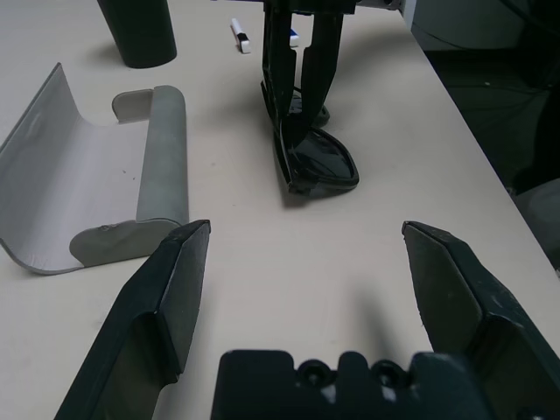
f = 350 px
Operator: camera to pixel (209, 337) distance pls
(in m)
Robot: 0.148m
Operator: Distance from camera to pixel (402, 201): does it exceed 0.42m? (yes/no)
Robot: no
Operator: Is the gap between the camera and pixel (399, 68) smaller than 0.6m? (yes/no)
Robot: yes
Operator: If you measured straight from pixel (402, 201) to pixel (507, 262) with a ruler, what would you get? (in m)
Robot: 0.060m
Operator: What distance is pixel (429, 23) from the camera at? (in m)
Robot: 2.206m
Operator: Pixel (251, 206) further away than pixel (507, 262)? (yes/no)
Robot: yes
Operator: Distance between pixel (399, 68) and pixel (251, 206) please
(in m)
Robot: 0.224m
